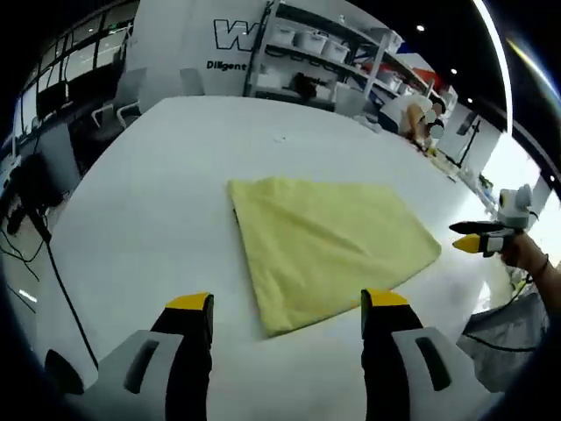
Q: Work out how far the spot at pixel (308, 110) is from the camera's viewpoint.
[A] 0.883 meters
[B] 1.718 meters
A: [A] 0.883 meters
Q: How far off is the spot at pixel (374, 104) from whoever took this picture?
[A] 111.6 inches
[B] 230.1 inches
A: [A] 111.6 inches
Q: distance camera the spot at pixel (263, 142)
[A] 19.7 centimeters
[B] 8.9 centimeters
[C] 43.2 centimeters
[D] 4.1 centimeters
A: [C] 43.2 centimeters
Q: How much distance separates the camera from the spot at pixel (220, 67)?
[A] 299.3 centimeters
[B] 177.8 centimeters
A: [B] 177.8 centimeters
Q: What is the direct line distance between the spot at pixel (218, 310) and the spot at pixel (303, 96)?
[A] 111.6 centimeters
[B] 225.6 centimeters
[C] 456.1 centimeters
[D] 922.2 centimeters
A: [B] 225.6 centimeters
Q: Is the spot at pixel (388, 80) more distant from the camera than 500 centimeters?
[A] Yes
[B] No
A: [B] No
